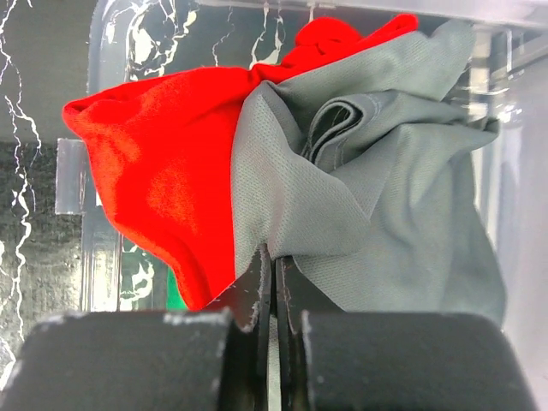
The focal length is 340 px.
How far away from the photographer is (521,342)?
0.881ft

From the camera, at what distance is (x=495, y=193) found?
25.8 centimetres

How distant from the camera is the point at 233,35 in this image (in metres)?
0.244

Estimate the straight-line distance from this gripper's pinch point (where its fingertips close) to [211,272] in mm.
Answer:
34

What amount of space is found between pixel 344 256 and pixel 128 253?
6.66 inches

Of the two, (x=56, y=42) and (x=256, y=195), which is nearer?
(x=256, y=195)

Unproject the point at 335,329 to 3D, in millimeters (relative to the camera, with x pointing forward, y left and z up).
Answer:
(33, -6, -12)

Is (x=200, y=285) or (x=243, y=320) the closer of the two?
(x=243, y=320)

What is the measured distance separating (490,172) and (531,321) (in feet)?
0.412

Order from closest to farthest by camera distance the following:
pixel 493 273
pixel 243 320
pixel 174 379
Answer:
pixel 174 379, pixel 243 320, pixel 493 273

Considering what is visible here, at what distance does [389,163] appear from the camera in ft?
0.537

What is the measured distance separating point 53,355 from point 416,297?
0.590 feet

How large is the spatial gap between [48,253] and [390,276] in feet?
0.781

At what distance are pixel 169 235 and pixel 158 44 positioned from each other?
0.160 meters

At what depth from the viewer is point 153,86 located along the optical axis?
0.462ft

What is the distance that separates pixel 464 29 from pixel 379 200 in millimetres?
92

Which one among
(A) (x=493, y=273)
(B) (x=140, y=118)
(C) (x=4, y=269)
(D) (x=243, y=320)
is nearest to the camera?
(D) (x=243, y=320)

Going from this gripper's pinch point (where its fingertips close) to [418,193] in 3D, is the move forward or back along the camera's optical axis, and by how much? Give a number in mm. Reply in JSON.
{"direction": "forward", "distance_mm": 31}

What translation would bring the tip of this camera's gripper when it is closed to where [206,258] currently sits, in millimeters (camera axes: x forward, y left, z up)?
(10, 32, -4)

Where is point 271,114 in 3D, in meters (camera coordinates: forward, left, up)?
(0.138, 0.002, 0.039)

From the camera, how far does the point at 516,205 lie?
0.257m

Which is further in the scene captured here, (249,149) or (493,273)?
(493,273)

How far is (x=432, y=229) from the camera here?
0.621ft

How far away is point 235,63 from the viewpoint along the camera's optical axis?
245mm

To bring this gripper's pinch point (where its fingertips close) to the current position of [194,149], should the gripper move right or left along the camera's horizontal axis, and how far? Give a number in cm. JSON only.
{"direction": "left", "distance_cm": 3.5}

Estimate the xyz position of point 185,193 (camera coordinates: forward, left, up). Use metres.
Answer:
(0.151, 0.041, 0.007)

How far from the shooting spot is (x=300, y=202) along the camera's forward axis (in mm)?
134
